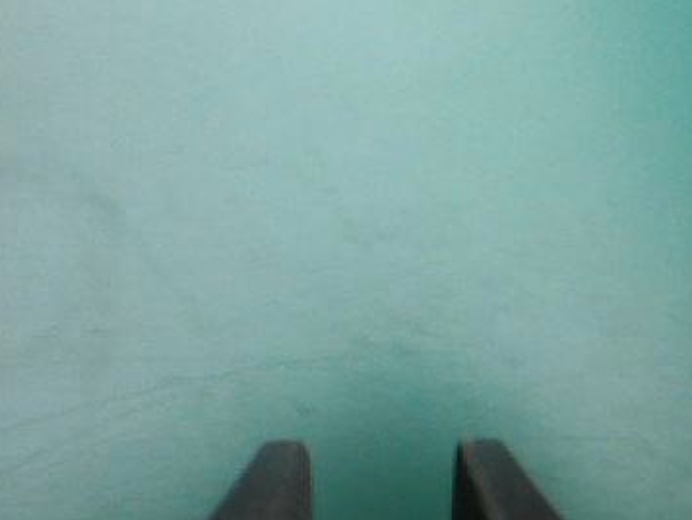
Prompt: How far away does the spot at (541,195) sit from the point where this was shot? Roughly is fine. Write numbers in words.
Response: Forty-four centimetres

Prompt: Which is closest to the camera between the spot at (163,272) and the spot at (417,32)?
Response: The spot at (163,272)

Prompt: Which is closer: the spot at (62,416), the spot at (640,235)?
Response: The spot at (62,416)

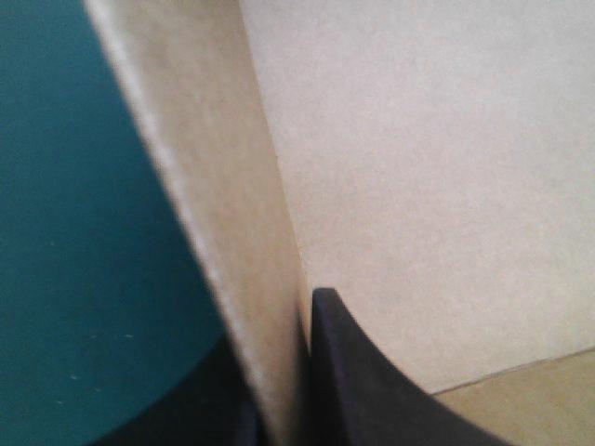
Prompt: How far away does the spot at (90,334) sit from the point where this was shot? Roughly is fine. Write numbers in words.
Response: Eighteen centimetres

Prompt: Which is closest to the camera between the spot at (39,412) and the spot at (281,89)?
Response: The spot at (281,89)

Prompt: Which is closer: the spot at (165,278), the spot at (314,21)?
Response: The spot at (314,21)

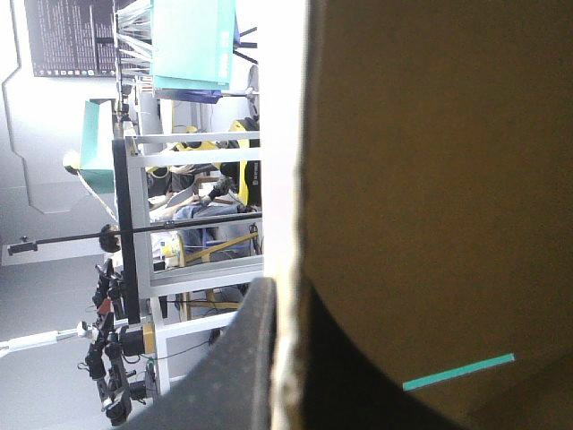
Prompt: How far away does the spot at (100,50) sit from the point where this was shot? Roughly is fine. Write numbers in words.
Response: Four hundred nine centimetres

Prompt: Which is closest to the camera between the spot at (45,22) and the spot at (194,391)?
Response: The spot at (194,391)

Prompt: Which is closer: the spot at (375,385), the spot at (41,112)?
Response: The spot at (375,385)

